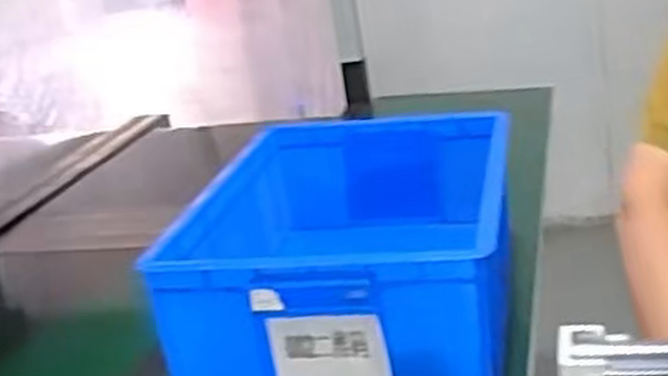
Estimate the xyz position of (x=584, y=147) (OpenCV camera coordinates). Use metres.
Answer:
(0.787, -0.126, 2.749)

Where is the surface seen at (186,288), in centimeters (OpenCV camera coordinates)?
(-12.6, 8.6, 78.4)

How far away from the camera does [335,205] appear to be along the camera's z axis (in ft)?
3.672

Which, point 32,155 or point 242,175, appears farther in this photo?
point 32,155

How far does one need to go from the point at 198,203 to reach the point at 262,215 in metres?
0.167

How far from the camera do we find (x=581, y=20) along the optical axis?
2641 mm

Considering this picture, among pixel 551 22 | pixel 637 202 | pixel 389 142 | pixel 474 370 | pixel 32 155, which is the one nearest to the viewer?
pixel 474 370

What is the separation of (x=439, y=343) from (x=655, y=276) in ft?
0.845

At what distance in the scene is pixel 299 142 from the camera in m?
1.107

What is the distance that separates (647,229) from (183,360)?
1.549ft

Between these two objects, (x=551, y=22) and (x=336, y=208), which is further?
(x=551, y=22)

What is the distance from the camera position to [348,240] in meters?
1.118

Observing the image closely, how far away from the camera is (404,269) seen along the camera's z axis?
724mm

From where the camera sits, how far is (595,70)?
2.681m

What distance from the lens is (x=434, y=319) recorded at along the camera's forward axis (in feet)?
2.417

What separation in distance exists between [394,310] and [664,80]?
19.14 inches

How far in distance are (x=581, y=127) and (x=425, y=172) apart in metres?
1.785

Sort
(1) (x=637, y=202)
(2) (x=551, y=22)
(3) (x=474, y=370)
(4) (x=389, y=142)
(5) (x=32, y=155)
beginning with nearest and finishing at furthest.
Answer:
1. (3) (x=474, y=370)
2. (1) (x=637, y=202)
3. (4) (x=389, y=142)
4. (5) (x=32, y=155)
5. (2) (x=551, y=22)

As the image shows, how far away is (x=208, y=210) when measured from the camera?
2.942 ft

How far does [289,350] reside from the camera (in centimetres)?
77.5

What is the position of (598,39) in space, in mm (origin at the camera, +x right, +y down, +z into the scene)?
(802, -452, 2643)

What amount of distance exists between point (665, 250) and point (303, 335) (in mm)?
373

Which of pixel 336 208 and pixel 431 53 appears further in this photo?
pixel 431 53
